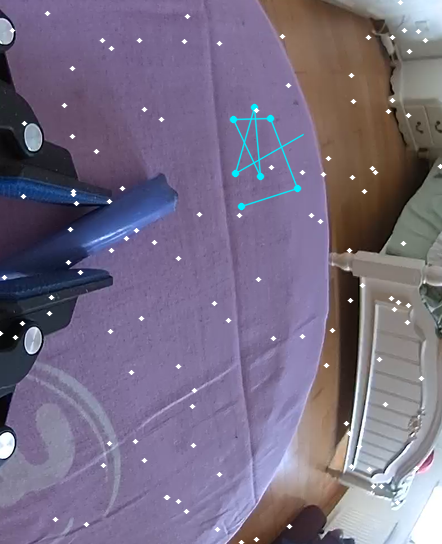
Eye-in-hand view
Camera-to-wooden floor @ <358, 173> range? 161.3 centimeters
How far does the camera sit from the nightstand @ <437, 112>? 178.4 centimeters
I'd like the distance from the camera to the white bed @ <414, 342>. 136.1 centimeters
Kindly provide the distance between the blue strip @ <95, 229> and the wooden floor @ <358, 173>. 174.0 centimeters
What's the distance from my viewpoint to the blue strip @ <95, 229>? 11.2 centimeters
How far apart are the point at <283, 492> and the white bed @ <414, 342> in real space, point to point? 119.4 centimeters
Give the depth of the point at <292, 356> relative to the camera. 23.7 centimeters
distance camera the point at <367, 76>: 162.8 centimeters
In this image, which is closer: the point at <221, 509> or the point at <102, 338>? The point at <102, 338>
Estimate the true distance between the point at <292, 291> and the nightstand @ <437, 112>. 233.1 centimeters
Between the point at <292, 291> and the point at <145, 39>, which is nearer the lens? The point at <145, 39>
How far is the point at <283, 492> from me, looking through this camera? 179.7 centimeters
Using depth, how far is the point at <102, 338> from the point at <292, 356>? 14.5 centimeters
